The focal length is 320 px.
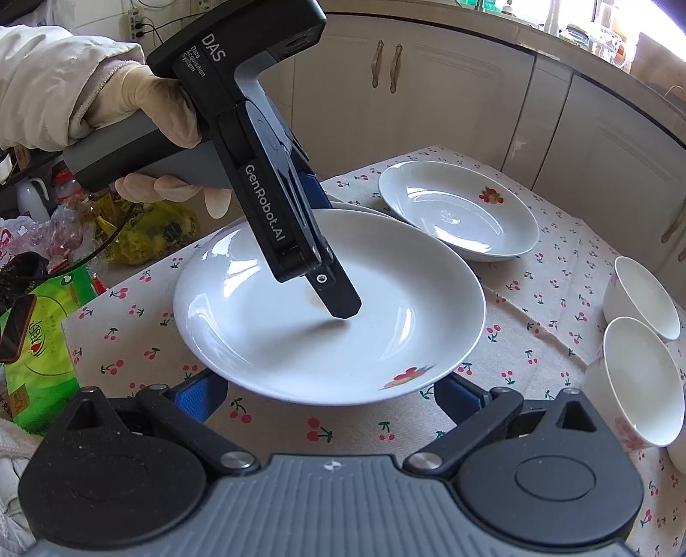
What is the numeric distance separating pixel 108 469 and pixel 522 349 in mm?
256

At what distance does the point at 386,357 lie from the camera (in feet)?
0.469

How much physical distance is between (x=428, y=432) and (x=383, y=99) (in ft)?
2.762

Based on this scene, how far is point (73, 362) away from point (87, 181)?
5.16 inches

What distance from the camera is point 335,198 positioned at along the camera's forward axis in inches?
13.08

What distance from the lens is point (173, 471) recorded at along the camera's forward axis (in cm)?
4.9

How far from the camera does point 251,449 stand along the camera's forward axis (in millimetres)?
158

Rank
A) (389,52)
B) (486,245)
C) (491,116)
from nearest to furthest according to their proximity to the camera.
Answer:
(486,245) < (491,116) < (389,52)

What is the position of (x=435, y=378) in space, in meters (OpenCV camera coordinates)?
(0.038, 0.031, 0.111)

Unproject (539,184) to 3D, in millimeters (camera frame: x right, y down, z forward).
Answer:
(466, -249, 582)

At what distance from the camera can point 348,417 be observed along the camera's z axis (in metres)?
0.176

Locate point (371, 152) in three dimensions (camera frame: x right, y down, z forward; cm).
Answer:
(11.3, -42.0, 87.7)

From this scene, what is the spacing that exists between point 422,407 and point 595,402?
12.7 cm

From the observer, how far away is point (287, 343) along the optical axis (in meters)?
0.148

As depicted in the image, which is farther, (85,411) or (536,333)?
(536,333)

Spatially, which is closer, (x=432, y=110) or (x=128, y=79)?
(x=128, y=79)

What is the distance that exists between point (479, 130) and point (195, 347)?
0.755 metres

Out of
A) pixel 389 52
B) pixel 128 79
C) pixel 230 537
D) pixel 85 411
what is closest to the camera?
pixel 230 537

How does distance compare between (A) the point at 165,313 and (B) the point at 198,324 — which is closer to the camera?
(B) the point at 198,324

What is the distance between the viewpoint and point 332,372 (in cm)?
13.7

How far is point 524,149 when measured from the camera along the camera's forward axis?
0.564 meters

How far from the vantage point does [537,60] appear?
1.368 ft

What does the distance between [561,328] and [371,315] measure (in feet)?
0.647
